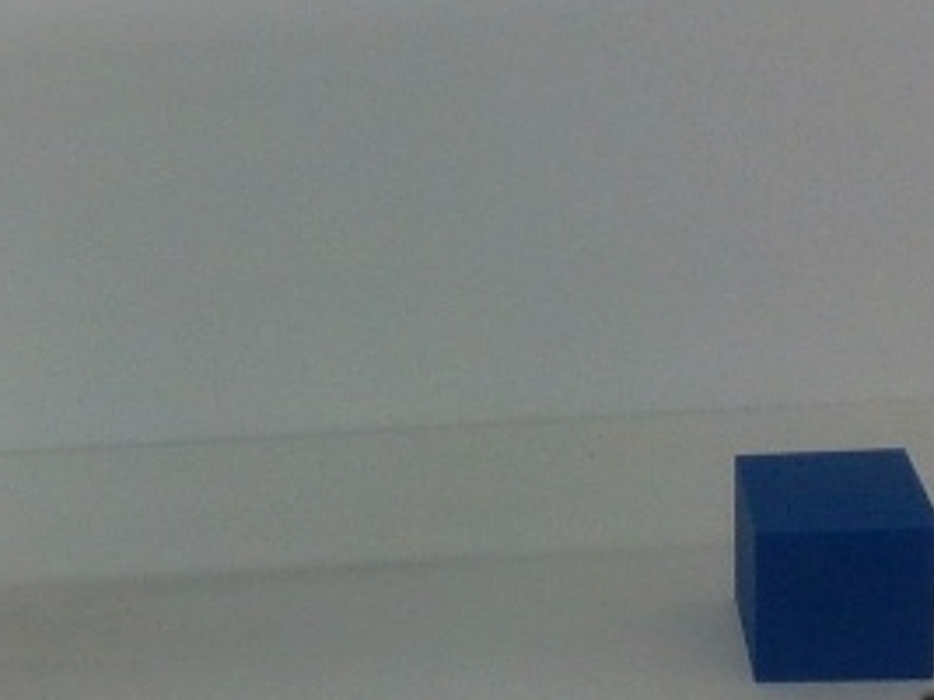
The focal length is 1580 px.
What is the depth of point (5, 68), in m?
0.622
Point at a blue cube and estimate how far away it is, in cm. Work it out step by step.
Location: (837, 530)
Edge pixels: (837, 453), (837, 677)
Size in the image = 677 - 453 = 224 px
Physical size ≈ 6.6 cm
Depth = focal length · physical size / size in the image = 1580 · 6.6 / 224 = 46.6 cm
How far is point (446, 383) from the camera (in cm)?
65.5
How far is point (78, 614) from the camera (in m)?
0.541
